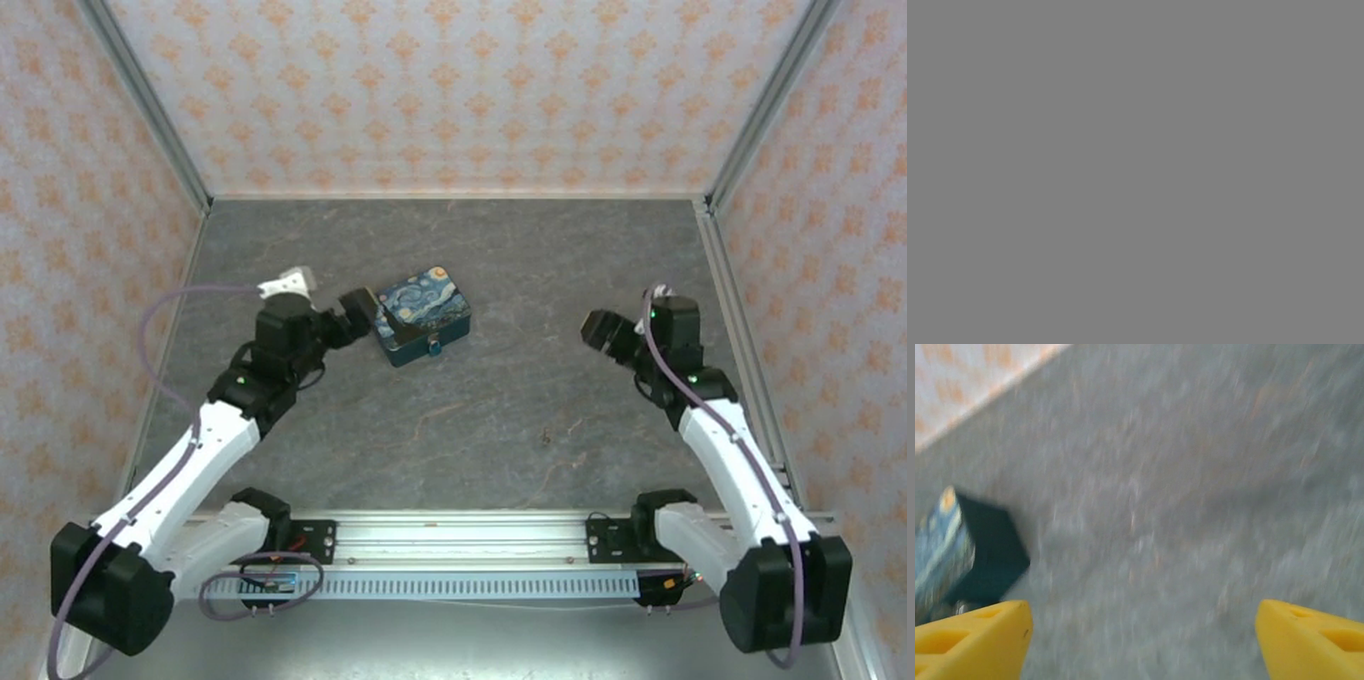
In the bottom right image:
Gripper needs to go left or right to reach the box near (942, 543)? Left
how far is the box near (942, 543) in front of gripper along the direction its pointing About 19.5 centimetres
